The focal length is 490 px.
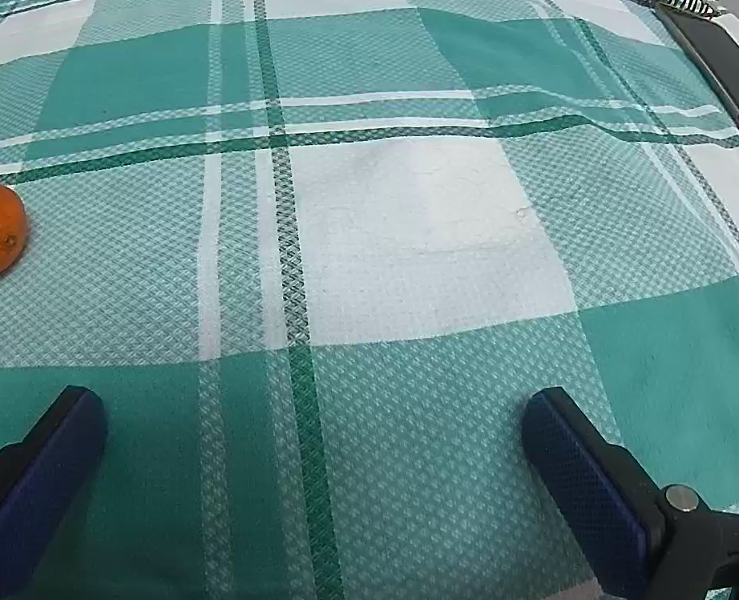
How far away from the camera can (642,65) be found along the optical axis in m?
0.225

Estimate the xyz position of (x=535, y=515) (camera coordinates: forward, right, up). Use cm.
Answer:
(10.4, 3.9, -5.1)

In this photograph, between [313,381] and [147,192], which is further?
[147,192]

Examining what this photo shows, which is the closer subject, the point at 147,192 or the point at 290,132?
the point at 147,192

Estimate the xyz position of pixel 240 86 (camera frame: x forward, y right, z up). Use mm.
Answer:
(177, -50, 84)

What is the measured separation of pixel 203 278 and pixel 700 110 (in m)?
0.256

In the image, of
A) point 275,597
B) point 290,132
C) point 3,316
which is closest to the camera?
point 275,597

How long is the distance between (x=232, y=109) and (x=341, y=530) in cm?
14.7

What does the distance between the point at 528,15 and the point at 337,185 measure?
181 millimetres

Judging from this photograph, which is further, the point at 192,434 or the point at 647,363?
the point at 647,363

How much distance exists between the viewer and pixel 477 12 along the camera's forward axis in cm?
23.0

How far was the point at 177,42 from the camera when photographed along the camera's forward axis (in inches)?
7.67

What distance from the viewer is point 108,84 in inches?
6.88

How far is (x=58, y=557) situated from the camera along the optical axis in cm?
8.4

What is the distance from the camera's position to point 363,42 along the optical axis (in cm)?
20.2

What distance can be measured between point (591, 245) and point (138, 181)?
149 mm

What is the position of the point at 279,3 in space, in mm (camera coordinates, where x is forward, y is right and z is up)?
(220, -44, 153)

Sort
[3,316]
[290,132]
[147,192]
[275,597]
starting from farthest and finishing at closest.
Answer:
[290,132] → [147,192] → [3,316] → [275,597]

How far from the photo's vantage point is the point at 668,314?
0.449 feet

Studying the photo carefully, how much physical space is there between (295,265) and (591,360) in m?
0.087

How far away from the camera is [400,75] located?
18.9 cm

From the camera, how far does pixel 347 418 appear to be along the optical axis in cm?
11.3

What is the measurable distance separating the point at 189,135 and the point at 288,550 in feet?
0.450
